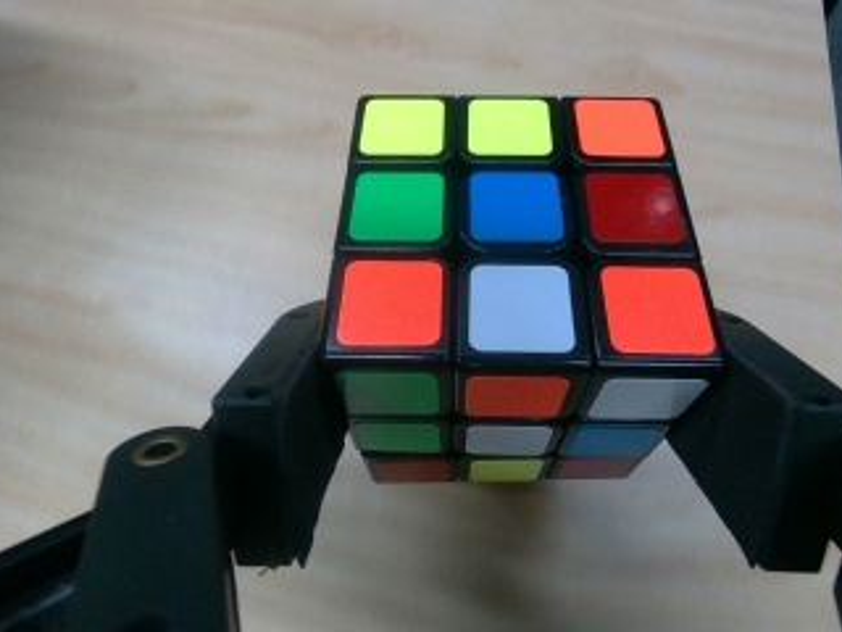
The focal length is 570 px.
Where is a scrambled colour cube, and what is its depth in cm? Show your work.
Location: (519, 272)
Edges: (330, 288), (706, 288)
Size in the image = 706 - 330 = 376 px
Physical size ≈ 4.8 cm
Distance from the camera = focal length · physical size / size in the image = 570 · 4.8 / 376 = 7.3 cm
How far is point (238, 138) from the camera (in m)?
0.21
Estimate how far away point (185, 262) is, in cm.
18.5
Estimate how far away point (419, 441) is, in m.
0.09
